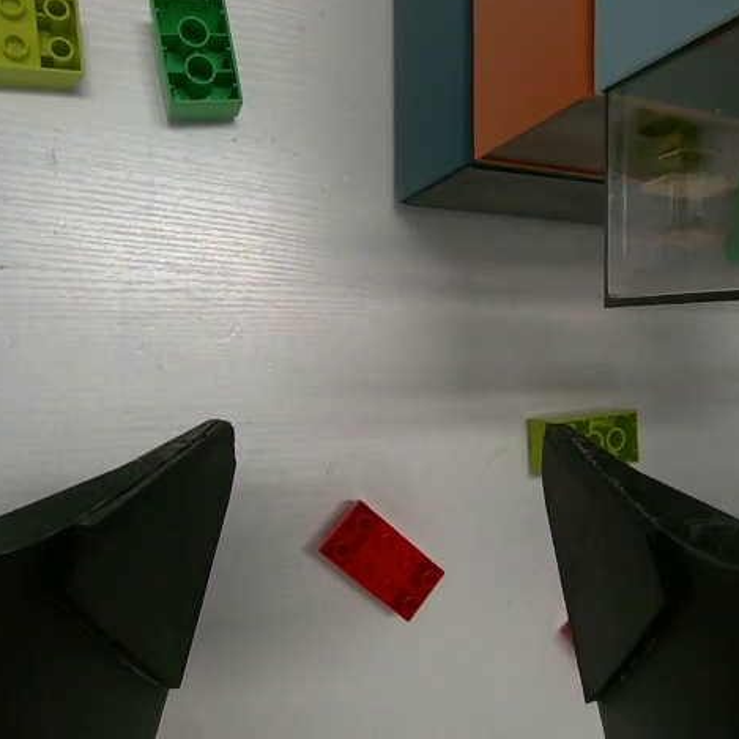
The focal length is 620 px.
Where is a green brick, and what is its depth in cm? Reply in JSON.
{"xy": [200, 81], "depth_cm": 26.9}
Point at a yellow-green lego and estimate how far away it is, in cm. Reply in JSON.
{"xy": [11, 38], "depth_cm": 24.3}
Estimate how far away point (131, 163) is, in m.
0.279
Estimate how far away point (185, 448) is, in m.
0.122
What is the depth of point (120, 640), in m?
0.093
